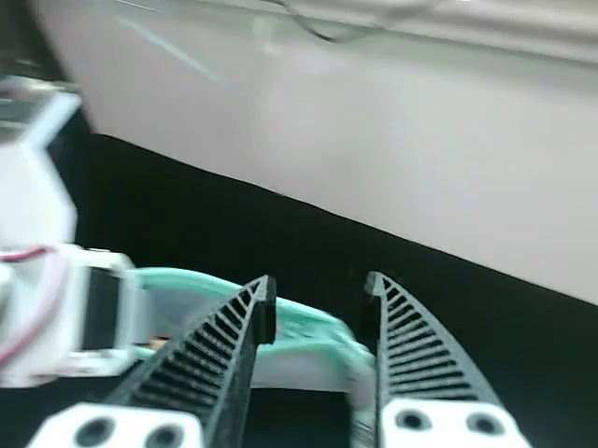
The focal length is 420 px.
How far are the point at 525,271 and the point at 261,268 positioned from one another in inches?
11.32

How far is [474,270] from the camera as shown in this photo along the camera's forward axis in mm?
462

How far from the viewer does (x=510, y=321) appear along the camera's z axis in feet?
1.37

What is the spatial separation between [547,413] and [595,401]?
0.146ft

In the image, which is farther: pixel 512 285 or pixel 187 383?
pixel 512 285

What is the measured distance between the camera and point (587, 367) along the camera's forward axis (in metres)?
0.38

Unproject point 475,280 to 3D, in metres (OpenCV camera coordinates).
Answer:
(0.191, 0.065, 0.452)

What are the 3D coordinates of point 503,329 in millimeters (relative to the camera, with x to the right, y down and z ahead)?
(201, 107, 412)

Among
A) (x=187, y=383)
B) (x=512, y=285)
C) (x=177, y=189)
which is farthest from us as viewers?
(x=177, y=189)

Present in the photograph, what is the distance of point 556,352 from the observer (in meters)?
0.39

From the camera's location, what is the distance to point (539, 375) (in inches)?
14.85

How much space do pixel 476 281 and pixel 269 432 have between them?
0.852 ft

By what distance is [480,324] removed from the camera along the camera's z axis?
0.42 metres

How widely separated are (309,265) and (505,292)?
208mm

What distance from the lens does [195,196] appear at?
0.59 metres

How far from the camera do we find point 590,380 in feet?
1.21

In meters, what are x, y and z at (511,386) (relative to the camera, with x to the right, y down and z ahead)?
(0.190, 0.147, 0.374)

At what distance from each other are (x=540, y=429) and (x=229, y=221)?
392mm

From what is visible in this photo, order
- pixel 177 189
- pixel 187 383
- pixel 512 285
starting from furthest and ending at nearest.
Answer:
pixel 177 189 > pixel 512 285 > pixel 187 383

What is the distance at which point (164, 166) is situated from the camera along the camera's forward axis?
0.64 meters

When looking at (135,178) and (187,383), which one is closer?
(187,383)

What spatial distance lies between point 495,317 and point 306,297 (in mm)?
191
